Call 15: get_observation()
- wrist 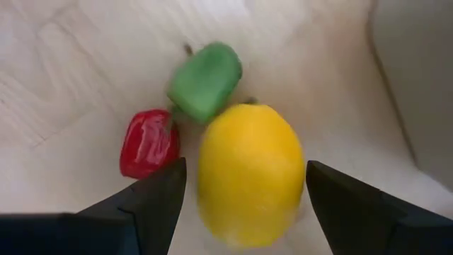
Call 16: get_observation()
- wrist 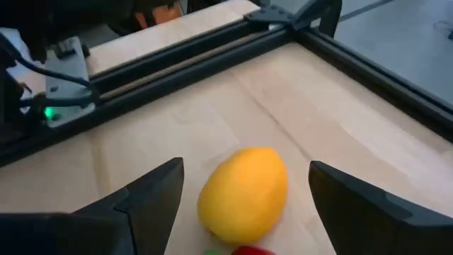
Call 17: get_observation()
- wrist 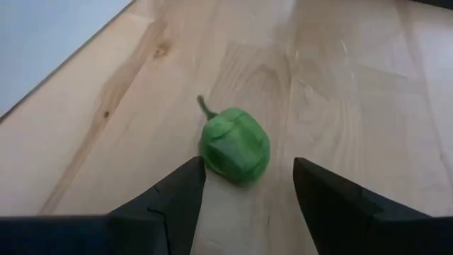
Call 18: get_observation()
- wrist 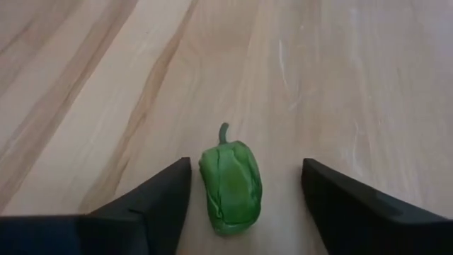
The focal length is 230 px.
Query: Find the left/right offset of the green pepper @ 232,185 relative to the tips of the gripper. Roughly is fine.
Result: Left: 9mm.
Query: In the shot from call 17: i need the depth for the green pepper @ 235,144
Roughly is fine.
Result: 106mm.
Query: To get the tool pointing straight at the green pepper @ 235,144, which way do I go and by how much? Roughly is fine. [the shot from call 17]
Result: Left: 7mm, then up: 12mm.
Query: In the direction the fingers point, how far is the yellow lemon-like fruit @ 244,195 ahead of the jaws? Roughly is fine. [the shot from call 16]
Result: 24mm.
